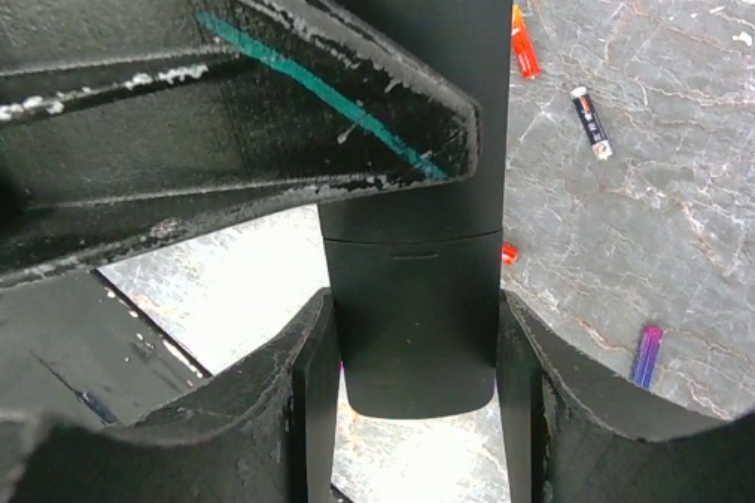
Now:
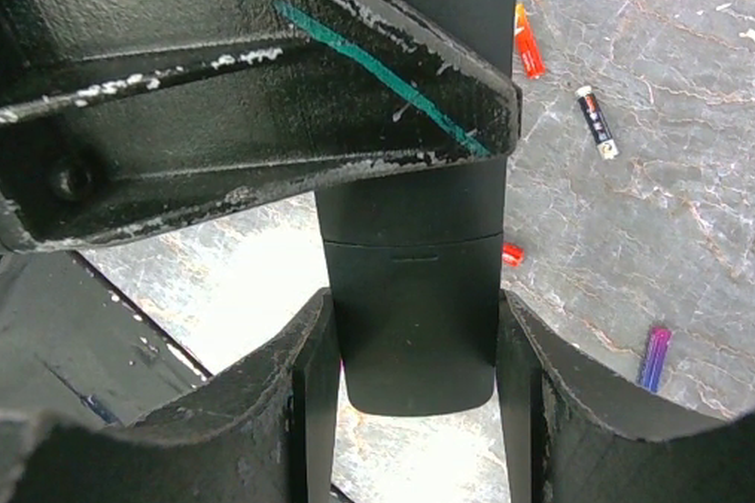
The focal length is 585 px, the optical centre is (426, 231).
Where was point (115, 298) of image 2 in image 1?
[111, 294]
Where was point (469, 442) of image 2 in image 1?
[463, 438]
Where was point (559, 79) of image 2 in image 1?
[554, 80]
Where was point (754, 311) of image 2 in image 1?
[744, 311]
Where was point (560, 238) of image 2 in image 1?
[554, 238]
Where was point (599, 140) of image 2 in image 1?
[593, 141]
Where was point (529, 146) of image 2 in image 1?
[524, 146]
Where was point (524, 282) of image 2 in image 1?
[519, 280]
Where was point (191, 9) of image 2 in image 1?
moved
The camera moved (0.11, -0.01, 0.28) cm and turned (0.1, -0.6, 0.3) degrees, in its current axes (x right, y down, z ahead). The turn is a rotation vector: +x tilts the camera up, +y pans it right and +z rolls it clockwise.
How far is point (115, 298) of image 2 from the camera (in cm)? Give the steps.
Same point in image 1: (111, 294)
Lens distortion: small
Corrected for the turn = (111, 294) rotated by (-0.1, 0.6, -0.3) degrees = (119, 296)
Shift in x = 119 - 115 = 4 px, too small to triangulate
Depth by eye ≈ 35.2 cm
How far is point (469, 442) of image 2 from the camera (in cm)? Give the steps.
Same point in image 1: (463, 438)
Lens distortion: small
Corrected for the turn = (463, 438) rotated by (-0.1, 0.6, -0.3) degrees = (470, 439)
Shift in y = 439 - 442 = -3 px, too small to triangulate
Depth by eye ≈ 33.0 cm
